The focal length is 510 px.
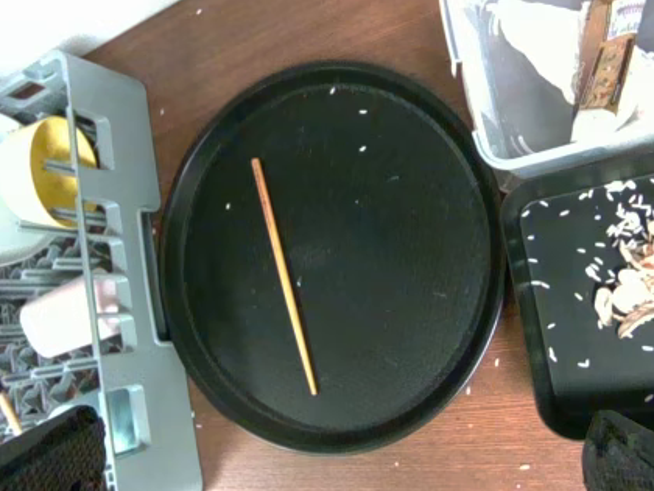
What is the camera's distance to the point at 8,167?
0.501 meters

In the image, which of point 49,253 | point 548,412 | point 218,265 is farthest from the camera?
point 49,253

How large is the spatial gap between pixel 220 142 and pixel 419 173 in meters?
0.223

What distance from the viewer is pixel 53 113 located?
2.079ft

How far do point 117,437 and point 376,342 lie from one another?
25.9 cm

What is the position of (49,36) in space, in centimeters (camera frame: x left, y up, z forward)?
(34.0, 25.6, 62.7)

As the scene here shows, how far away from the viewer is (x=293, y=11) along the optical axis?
523mm

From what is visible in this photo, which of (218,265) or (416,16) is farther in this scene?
(218,265)

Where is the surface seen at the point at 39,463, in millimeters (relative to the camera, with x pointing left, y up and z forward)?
(43, -33, 76)

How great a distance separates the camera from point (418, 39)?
45.7 cm

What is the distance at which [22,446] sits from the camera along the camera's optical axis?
76mm

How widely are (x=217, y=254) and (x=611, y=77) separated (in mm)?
390

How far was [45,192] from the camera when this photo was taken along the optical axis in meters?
0.515

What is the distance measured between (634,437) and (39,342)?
21.72 inches

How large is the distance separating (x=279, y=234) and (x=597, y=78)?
0.994ft

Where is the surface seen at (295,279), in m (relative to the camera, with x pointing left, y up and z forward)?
(0.031, -0.033, 0.493)

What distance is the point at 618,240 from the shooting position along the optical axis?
1.207 feet

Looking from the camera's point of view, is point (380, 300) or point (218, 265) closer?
point (380, 300)

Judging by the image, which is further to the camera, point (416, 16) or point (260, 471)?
point (260, 471)

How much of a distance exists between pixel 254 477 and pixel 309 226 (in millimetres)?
257

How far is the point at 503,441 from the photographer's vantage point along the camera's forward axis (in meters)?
0.398

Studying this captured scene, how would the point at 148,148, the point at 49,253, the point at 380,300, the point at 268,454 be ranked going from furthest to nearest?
the point at 49,253, the point at 148,148, the point at 268,454, the point at 380,300

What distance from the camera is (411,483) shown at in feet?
1.411
